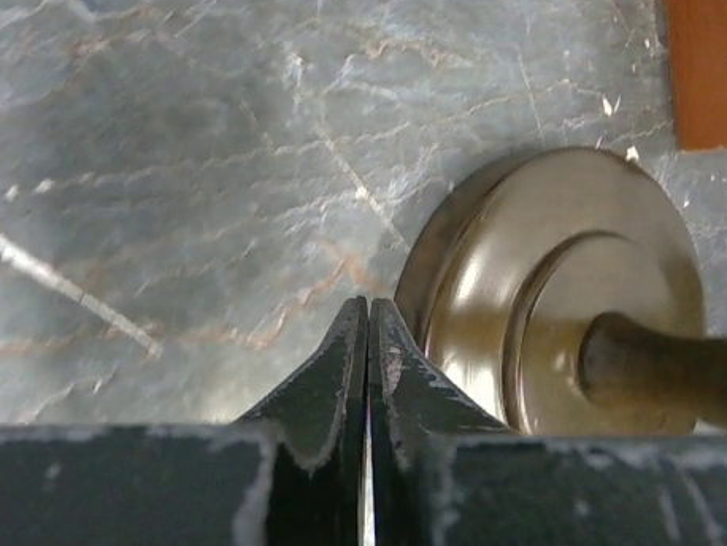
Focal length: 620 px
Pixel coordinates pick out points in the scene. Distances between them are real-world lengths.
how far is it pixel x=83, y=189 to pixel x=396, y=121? ~9.7 centimetres
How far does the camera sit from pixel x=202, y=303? ~17.2 centimetres
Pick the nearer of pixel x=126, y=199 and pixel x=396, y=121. pixel x=126, y=199
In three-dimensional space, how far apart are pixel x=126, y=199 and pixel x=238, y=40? ~5.5 centimetres
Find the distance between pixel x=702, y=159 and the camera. ~29.2 centimetres
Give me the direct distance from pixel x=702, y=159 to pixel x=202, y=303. ~24.9 centimetres
